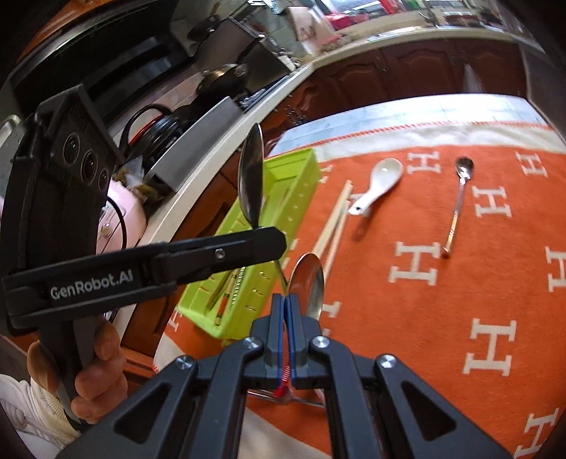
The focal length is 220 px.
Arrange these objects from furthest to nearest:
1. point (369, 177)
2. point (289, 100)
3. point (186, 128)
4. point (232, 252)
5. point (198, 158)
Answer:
point (289, 100)
point (186, 128)
point (198, 158)
point (369, 177)
point (232, 252)

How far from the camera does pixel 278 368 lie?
2.81 inches

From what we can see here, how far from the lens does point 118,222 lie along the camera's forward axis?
0.386 metres

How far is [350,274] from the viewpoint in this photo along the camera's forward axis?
21.1cm

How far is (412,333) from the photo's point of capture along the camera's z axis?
14.4cm

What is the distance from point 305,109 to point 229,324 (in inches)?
33.94

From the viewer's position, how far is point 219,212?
0.526 m

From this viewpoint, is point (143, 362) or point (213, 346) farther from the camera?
point (143, 362)

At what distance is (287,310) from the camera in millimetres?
106

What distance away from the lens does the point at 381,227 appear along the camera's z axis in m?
0.220

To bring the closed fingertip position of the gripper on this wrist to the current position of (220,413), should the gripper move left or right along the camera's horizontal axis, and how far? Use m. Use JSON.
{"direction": "left", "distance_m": 0.019}

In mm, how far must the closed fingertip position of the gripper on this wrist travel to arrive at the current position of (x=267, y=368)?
60

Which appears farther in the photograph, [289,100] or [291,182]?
[289,100]

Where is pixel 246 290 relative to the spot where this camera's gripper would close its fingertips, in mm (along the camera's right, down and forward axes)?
(-41, 13, 96)

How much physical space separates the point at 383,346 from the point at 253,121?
62.5 centimetres

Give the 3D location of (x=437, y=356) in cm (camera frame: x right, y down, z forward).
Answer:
(11.9, 8.8, 12.0)

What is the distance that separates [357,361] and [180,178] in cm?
52.8

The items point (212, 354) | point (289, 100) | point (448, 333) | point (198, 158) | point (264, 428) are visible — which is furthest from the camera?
point (289, 100)

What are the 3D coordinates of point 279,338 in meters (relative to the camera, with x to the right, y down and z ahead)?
(-0.002, 0.039, 0.083)

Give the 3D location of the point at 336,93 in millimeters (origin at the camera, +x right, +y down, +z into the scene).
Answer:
(269, -774, 895)

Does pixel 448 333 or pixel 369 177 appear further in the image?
pixel 369 177

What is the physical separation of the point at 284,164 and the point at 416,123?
0.837 feet

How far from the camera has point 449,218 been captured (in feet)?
0.569

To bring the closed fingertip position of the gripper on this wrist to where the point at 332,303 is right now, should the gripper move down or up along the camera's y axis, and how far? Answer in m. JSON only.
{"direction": "down", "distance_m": 0.023}

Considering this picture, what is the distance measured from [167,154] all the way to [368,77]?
94.1 cm

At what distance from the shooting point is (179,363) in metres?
0.063

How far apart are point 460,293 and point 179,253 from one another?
200 mm
